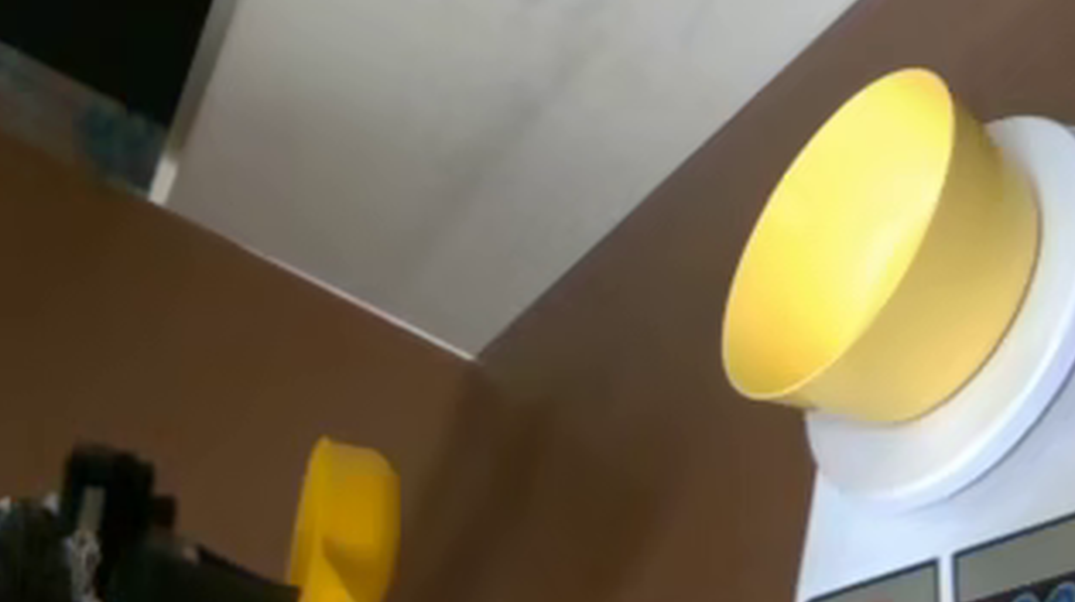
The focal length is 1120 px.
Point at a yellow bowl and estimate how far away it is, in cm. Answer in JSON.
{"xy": [861, 350], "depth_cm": 31.4}
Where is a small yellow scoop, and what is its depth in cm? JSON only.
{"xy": [340, 559], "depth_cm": 36.1}
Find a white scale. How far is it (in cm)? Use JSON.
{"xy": [987, 504], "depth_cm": 32.1}
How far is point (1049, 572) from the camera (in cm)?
28.9
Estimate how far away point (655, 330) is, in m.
0.727
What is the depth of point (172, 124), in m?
1.035
